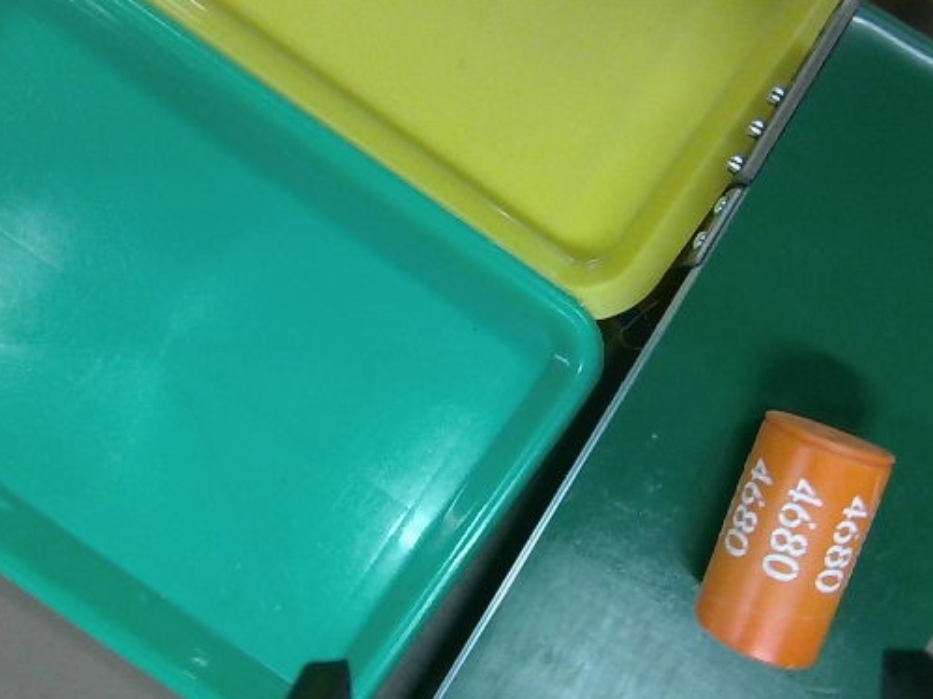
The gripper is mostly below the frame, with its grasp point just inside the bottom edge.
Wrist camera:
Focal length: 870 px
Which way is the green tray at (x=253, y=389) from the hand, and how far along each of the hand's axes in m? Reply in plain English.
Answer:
My fingers reach the green tray at (x=253, y=389) once I move 0.147 meters to the left, 0.019 meters up and 0.242 meters forward.
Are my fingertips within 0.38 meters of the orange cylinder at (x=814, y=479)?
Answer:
yes
